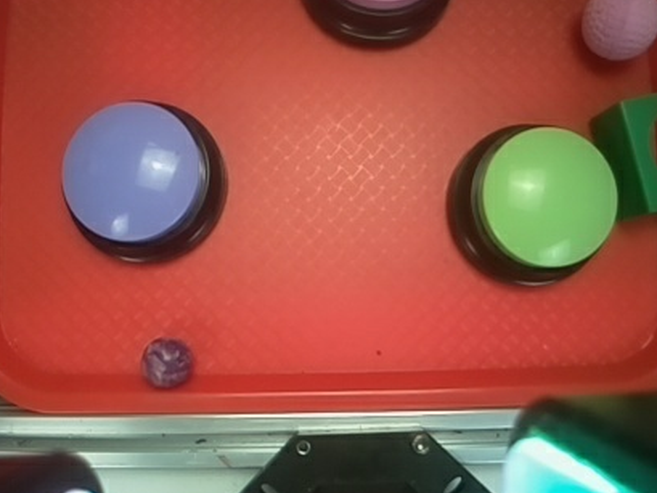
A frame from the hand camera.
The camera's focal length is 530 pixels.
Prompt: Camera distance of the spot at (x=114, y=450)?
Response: ~0.272 meters

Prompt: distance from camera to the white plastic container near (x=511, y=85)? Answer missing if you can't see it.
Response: missing

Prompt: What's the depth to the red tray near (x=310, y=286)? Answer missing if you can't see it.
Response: ~0.286 meters

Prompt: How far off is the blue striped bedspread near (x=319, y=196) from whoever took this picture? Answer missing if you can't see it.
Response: missing

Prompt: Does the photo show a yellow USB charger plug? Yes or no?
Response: no

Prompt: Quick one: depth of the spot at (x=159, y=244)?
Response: ~0.265 meters

